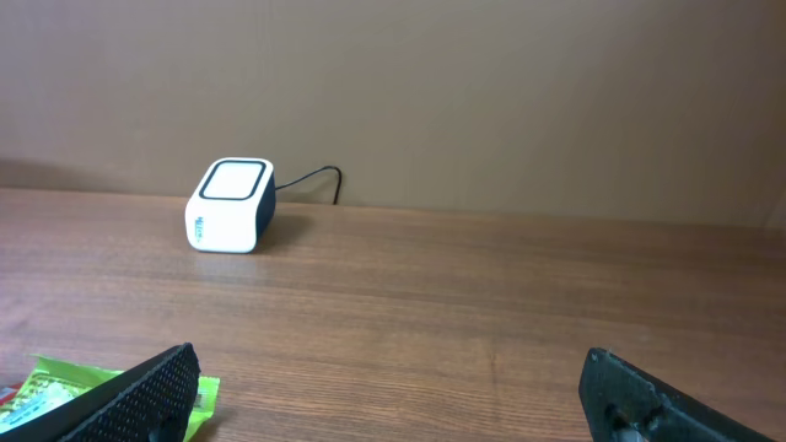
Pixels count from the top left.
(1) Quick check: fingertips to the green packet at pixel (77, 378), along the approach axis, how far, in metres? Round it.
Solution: roughly 0.14 metres
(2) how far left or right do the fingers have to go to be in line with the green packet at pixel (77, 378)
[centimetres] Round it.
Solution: 22 centimetres to the left
